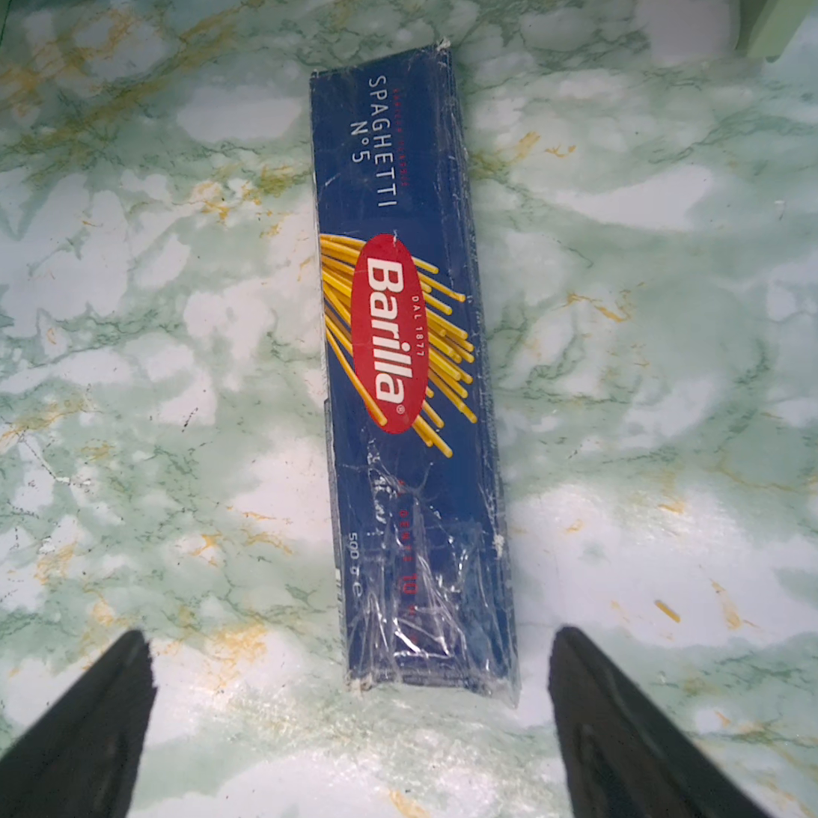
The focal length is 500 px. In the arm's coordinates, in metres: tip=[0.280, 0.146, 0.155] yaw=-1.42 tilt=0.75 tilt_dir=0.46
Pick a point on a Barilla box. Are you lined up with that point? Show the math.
Barilla box: at (425, 589)
Where the gripper would land if lowered vertically: (417, 575)
Offset right in the picture ≈ 0.002 m
Offset up in the picture ≈ -0.004 m
Picture right, in the arm's axes = (cos(yaw), sin(yaw)) = (cos(-1.42), sin(-1.42)) = (0.150, -0.989)
Picture up, in the arm's axes = (-sin(yaw), cos(yaw)) = (0.989, 0.150)
Move = offset right * picture right + offset up * picture up = 0.002 * (0.150, -0.989) + (-0.004) * (0.989, 0.150) = (-0.004, -0.003) m
Goal = tip + move = (0.280, 0.146) + (-0.004, -0.003) = (0.276, 0.143) m
Length of the move = sqrt((-0.004)^2 + (-0.003)^2) = 0.005 m
Lined up (within 0.02 m)? 0.005 < 0.02, so yes
